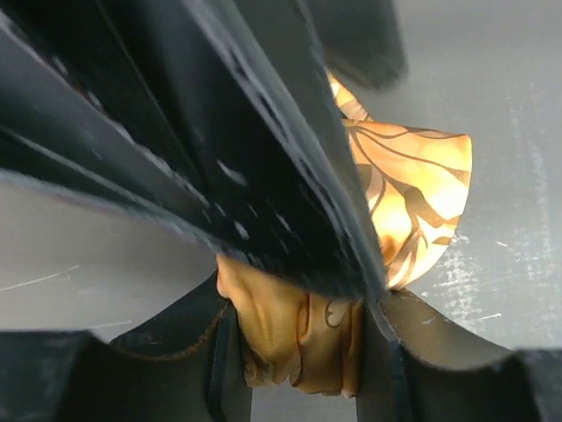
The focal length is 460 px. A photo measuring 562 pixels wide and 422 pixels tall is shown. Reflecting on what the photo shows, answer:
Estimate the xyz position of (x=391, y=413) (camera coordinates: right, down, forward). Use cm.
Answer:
(1.9, 3.5, 8.0)

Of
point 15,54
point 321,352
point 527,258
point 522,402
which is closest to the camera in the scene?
point 522,402

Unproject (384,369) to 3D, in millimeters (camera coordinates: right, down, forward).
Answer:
(19, 30, 85)

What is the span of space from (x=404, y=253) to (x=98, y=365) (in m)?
0.07

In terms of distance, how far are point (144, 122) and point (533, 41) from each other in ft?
0.46

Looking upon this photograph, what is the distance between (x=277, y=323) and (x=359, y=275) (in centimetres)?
3.2

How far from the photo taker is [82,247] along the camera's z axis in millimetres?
164

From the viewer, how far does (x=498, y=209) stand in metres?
0.15

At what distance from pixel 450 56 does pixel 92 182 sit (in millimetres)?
126

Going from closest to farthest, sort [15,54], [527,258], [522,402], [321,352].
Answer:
[522,402] < [15,54] < [321,352] < [527,258]

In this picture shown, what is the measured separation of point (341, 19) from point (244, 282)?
10.5 cm

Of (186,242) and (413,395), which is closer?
(413,395)

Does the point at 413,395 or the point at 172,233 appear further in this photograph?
the point at 172,233

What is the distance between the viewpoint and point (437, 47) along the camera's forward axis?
0.15 meters

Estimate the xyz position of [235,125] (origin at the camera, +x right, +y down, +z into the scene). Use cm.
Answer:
(-0.6, -1.1, 6.0)

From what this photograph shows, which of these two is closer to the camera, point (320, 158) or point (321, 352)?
point (320, 158)

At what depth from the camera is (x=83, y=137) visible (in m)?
0.07

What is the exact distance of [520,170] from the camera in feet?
0.48

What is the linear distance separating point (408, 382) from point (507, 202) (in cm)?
10.0

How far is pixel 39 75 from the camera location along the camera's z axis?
2.42 inches

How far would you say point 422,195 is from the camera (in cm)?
9.8

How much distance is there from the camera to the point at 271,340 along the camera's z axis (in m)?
0.10

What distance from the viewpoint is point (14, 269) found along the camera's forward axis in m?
0.17
